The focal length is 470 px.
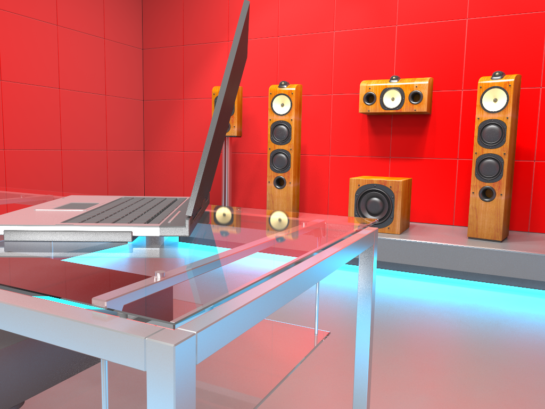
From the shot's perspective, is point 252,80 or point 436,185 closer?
point 436,185

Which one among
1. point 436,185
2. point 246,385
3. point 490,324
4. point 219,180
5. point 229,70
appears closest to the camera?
point 229,70

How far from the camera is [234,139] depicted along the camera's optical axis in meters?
4.33

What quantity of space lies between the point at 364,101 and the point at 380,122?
0.91 feet

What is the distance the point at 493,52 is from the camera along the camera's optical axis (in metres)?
3.32

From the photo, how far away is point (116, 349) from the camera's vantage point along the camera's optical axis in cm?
34

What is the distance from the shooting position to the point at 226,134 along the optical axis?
373 cm

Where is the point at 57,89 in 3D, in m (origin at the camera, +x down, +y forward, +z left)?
(-0.94, 3.86, 1.75)

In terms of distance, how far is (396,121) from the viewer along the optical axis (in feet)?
12.0

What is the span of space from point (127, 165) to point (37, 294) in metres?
4.45

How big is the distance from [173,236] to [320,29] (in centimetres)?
364

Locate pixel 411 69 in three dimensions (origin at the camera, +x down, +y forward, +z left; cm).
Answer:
(-102, 358, -105)

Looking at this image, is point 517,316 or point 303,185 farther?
point 303,185

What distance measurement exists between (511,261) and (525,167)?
3.10 feet

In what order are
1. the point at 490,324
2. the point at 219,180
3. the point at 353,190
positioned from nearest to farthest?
1. the point at 490,324
2. the point at 353,190
3. the point at 219,180

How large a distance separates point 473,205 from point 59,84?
3300 mm

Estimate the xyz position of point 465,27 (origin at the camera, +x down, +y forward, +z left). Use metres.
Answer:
(-1.27, 3.39, -1.38)

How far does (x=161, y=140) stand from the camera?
15.4 ft

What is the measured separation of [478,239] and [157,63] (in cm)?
334

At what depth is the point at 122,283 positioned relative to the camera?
399mm

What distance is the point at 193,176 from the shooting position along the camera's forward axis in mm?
4573

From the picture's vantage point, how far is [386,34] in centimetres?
364
